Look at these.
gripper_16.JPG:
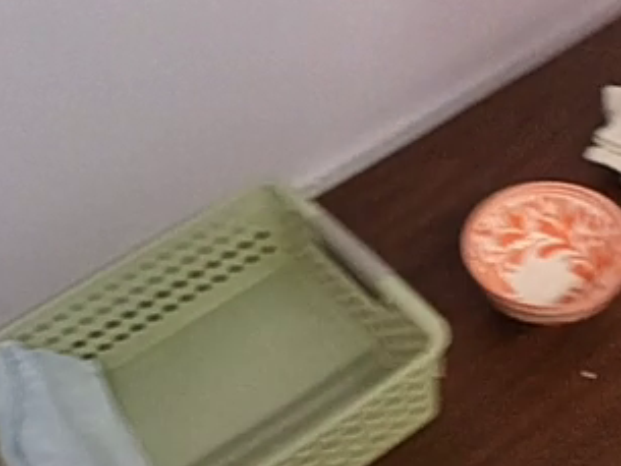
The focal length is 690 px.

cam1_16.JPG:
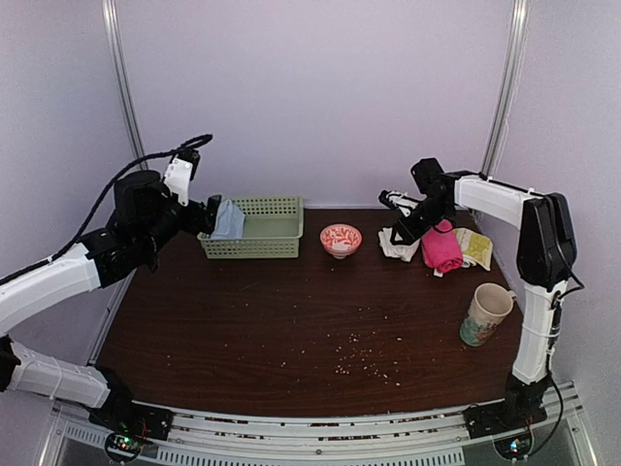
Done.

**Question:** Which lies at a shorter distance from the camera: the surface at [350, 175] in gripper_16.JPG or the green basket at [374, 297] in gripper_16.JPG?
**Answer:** The closer one is the green basket at [374, 297] in gripper_16.JPG.

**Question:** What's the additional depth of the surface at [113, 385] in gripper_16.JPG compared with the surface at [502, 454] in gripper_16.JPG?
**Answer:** 98 millimetres, approximately.

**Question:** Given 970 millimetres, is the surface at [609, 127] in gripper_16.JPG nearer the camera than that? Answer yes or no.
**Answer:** yes

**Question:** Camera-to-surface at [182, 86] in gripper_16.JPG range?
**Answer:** Roughly 531 millimetres from the viewpoint.

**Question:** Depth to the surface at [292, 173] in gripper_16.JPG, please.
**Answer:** 636 millimetres.

